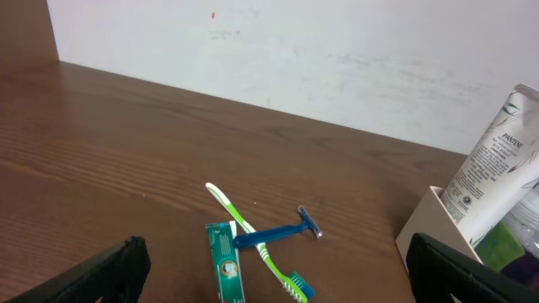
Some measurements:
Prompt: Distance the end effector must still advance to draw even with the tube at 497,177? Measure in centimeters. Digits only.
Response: 13.7

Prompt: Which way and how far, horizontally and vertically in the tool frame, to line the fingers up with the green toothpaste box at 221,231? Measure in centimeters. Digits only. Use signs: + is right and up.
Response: (-5.3, -13.2)

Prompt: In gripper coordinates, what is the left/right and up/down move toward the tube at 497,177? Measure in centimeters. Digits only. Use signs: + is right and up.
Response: (20.1, -5.4)

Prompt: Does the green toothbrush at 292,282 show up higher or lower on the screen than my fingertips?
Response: lower

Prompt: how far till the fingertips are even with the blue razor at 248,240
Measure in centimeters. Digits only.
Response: 14.5

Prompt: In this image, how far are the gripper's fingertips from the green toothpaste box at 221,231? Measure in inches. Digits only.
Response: 8.3

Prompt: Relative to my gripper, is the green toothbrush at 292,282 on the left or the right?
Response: right

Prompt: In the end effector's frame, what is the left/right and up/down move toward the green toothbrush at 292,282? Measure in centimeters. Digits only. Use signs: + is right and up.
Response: (2.0, -15.4)

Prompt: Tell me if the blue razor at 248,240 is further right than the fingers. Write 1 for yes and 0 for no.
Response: 0

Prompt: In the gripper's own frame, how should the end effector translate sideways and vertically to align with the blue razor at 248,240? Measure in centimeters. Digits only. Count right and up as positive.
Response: (-2.4, -13.6)

